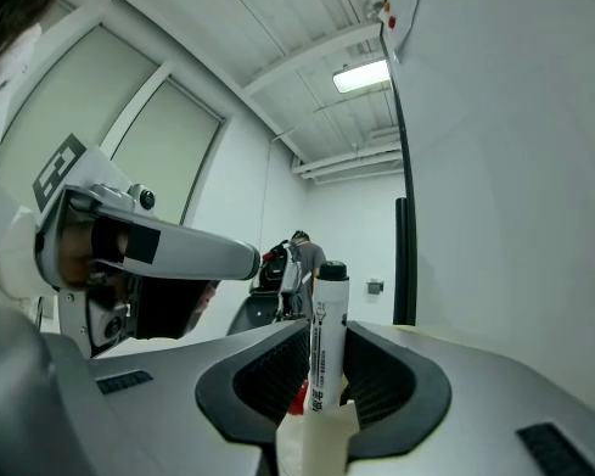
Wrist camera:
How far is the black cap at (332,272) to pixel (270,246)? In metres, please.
About 2.04m.

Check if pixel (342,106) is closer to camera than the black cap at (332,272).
No.

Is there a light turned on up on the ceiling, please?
Yes, a ceiling light is on.

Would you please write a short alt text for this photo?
A gripper holds a white marker upright in a white-walled room, with a person in the background.

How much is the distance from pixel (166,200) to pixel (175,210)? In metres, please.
About 0.12m.

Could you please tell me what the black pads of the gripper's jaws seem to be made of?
Textured rubber or plastic

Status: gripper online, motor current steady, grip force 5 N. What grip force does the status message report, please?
5 N

